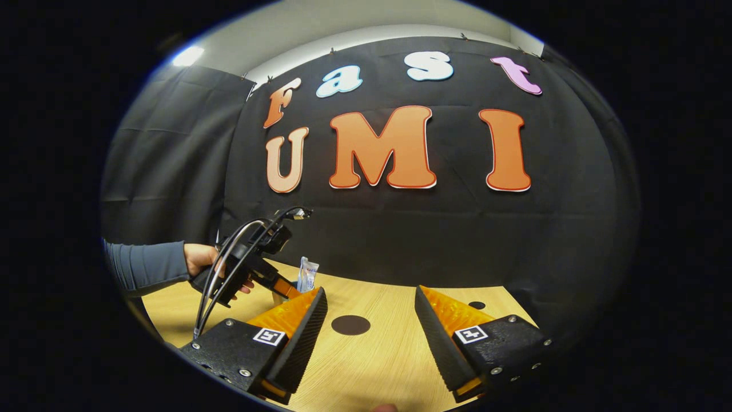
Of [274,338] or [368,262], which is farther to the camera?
[368,262]

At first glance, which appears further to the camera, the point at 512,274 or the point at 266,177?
the point at 266,177

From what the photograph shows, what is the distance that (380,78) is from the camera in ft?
1.748

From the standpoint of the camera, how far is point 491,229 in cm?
45.1

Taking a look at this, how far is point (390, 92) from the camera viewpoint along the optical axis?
524mm

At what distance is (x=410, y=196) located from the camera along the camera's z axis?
537mm

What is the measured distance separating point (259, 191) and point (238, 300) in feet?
2.063

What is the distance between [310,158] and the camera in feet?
2.185

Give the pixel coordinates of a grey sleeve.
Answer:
(146, 265)

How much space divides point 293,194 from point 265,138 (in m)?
0.430

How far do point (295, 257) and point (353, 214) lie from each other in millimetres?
370

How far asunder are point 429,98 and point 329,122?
38.6 cm

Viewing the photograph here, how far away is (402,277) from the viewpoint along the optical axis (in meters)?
0.578

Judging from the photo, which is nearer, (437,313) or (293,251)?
(437,313)

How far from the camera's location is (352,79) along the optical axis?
1.899 ft

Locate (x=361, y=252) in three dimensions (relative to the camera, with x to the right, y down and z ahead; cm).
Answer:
(-2.2, 16.3, 62.4)

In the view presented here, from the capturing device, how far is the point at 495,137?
0.403m

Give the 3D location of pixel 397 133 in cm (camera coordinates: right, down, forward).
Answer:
(9.2, -27.9, 52.3)
